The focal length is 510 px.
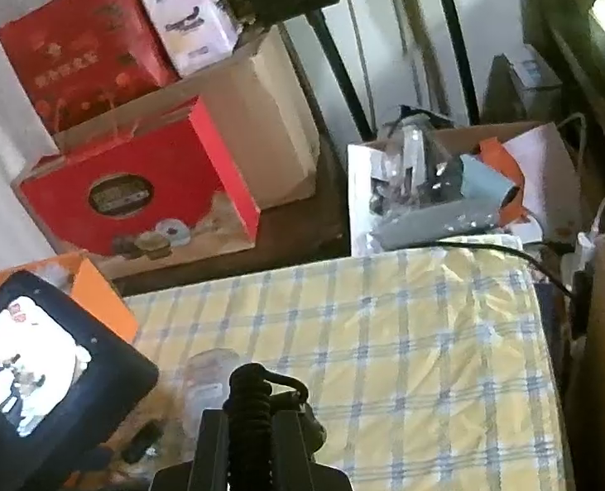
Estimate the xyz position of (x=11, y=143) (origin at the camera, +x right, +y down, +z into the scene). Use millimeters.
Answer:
(-489, -185, 756)

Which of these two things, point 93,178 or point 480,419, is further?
point 93,178

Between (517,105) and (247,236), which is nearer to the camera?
(247,236)

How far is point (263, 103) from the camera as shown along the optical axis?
0.754 meters

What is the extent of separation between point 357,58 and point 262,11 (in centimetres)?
35.4

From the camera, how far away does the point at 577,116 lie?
69.9 centimetres

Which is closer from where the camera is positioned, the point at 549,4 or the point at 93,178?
the point at 93,178

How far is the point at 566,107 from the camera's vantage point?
2.491 ft

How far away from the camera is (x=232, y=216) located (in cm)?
77.1

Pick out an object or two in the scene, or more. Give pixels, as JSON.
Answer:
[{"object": "coiled black cord", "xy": [247, 404]}]

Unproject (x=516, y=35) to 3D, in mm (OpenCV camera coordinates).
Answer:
(477, -465, 988)

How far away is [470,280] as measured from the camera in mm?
367

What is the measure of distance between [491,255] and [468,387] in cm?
11.9

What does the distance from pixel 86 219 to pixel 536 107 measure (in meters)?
0.785

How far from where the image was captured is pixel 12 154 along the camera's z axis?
2.504 ft

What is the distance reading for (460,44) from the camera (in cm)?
90.4

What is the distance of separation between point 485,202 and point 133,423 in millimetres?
497

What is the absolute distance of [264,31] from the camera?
0.792 meters
